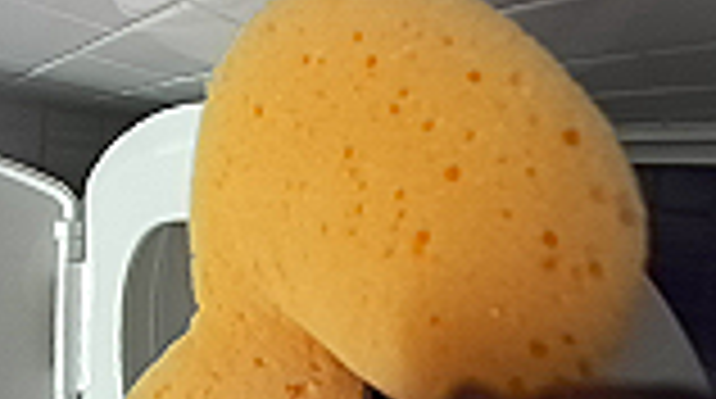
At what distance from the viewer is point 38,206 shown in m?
0.368

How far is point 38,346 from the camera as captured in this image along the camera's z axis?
0.375m

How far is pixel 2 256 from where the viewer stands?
14.13 inches

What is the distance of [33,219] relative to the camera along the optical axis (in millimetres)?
368

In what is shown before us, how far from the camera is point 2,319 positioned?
0.360 metres

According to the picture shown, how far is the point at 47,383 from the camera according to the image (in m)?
0.378
